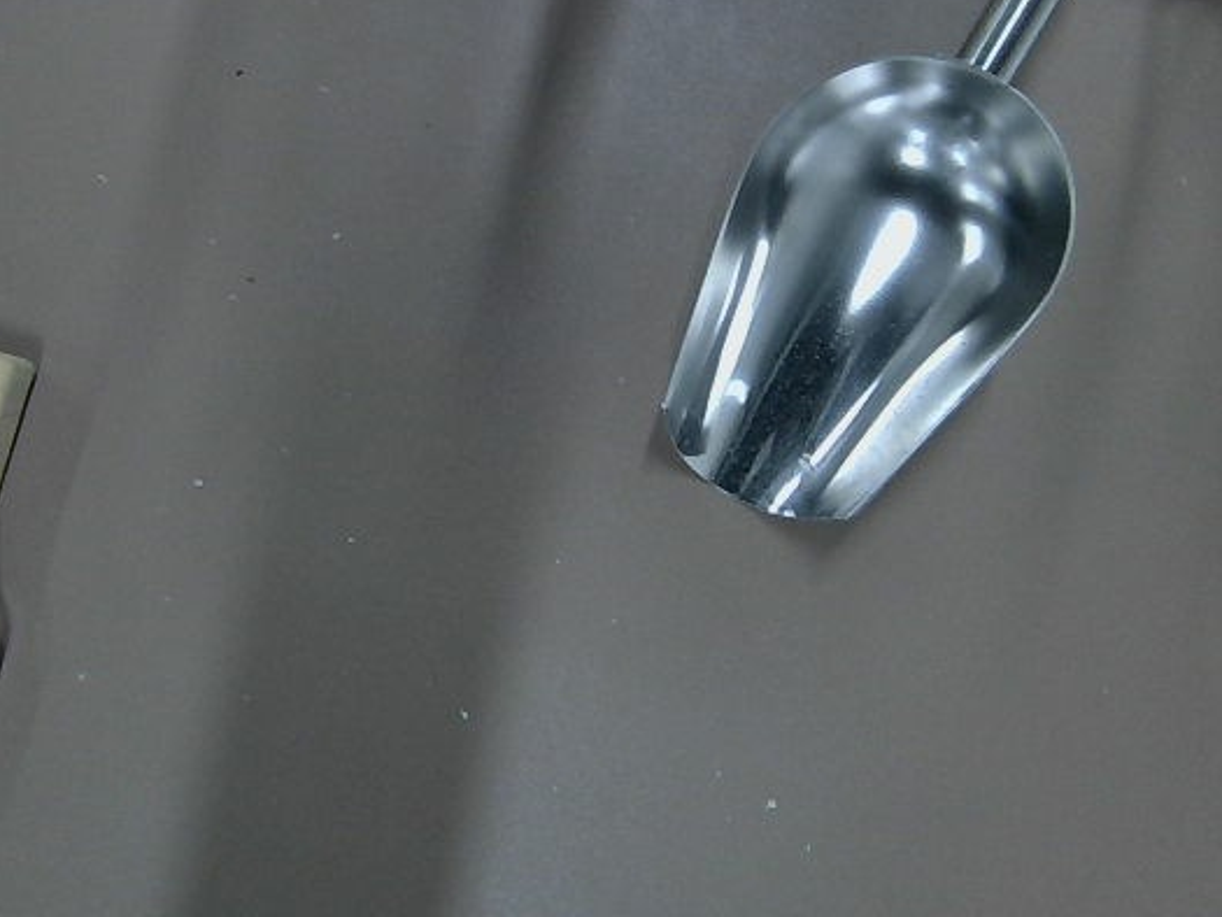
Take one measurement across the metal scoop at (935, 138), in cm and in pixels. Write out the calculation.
Physical span ≈ 8.4 cm
Edges: (853, 70), (1069, 251)
Apparent span = √((1069 − 853)² + (251 − 70)²) = 282 px
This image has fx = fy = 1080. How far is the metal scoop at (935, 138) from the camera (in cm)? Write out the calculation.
Distance = focal length × physical span / apparent span = 1080 × 8.4 / 282 = 32.2 cm
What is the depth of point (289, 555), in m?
0.365
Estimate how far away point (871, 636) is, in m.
0.354
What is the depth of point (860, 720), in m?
0.352
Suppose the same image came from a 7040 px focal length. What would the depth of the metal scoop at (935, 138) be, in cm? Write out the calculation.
Distance = focal length × physical span / apparent span = 7040 × 8.4 / 282 = 209.7 cm
